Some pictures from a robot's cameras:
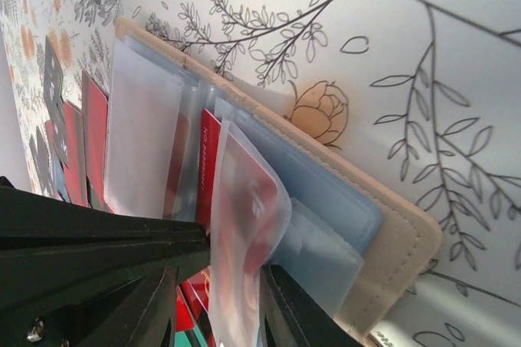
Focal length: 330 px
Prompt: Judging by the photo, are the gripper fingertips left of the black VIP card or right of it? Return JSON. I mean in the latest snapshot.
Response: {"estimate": "right"}

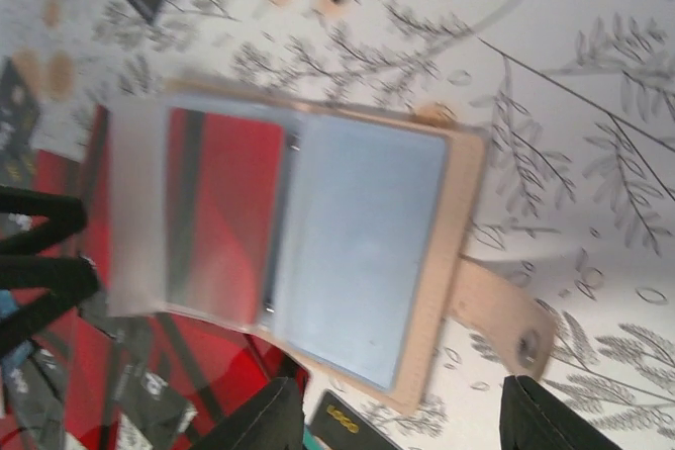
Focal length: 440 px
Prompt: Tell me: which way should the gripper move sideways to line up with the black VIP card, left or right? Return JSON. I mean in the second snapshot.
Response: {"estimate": "left"}

